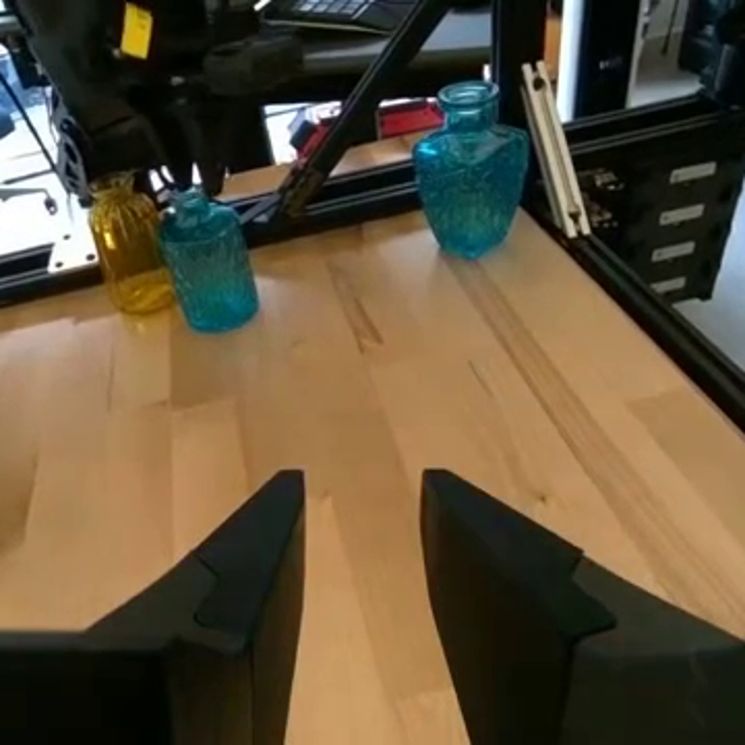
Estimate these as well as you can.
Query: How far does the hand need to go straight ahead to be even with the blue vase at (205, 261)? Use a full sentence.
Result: Only counting the approach direction, the blue vase at (205, 261) is forward of the fingertip plane by 405 millimeters.
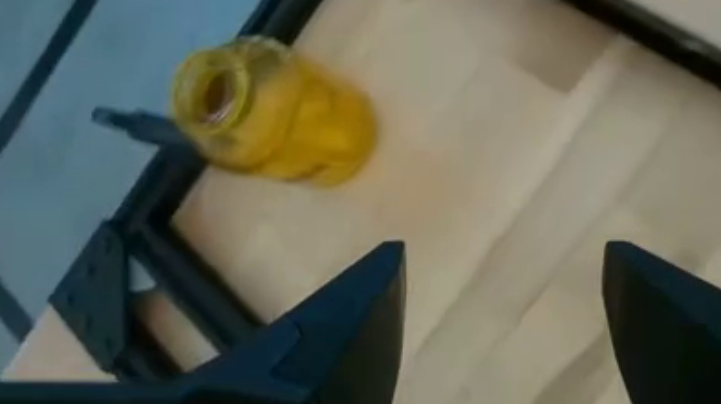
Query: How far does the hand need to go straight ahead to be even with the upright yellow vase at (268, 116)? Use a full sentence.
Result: Only counting the approach direction, the upright yellow vase at (268, 116) is forward of the fingertip plane by 135 millimeters.
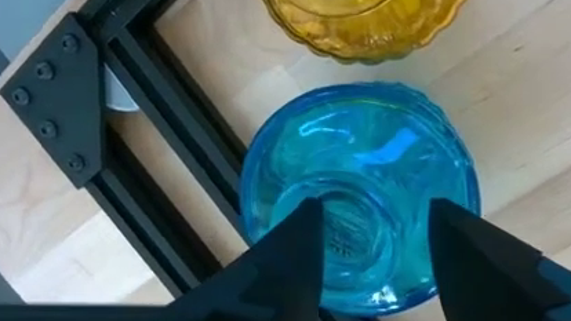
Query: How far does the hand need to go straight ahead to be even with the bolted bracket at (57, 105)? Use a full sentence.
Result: Only counting the approach direction, the bolted bracket at (57, 105) is forward of the fingertip plane by 101 millimeters.
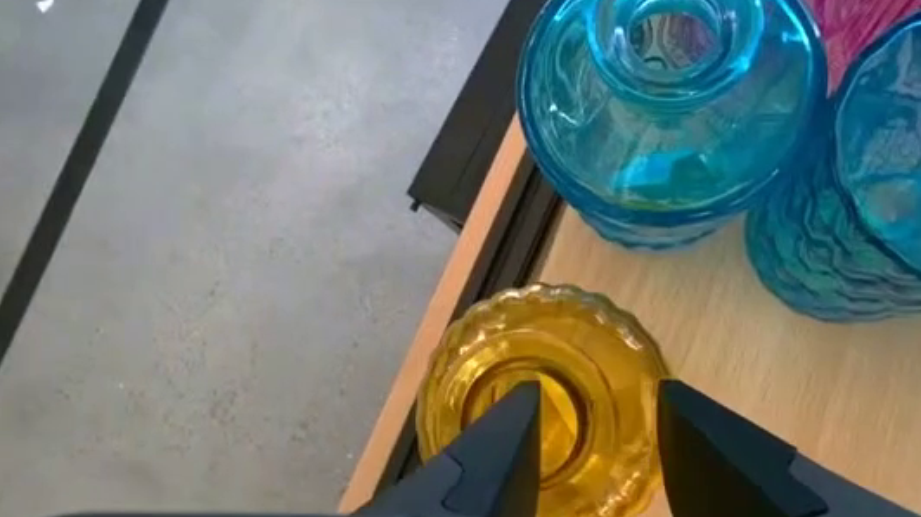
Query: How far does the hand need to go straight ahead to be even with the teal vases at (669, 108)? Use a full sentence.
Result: Only counting the approach direction, the teal vases at (669, 108) is forward of the fingertip plane by 22 millimeters.
